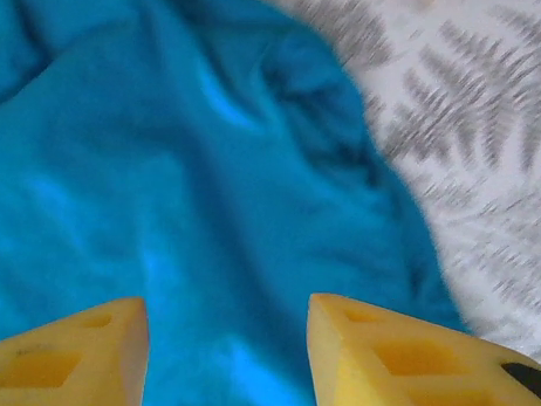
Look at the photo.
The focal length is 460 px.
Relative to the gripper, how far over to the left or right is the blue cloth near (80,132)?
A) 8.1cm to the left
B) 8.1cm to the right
A
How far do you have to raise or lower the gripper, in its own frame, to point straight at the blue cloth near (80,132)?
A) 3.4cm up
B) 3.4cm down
B
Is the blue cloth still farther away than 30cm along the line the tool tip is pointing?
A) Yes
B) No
B
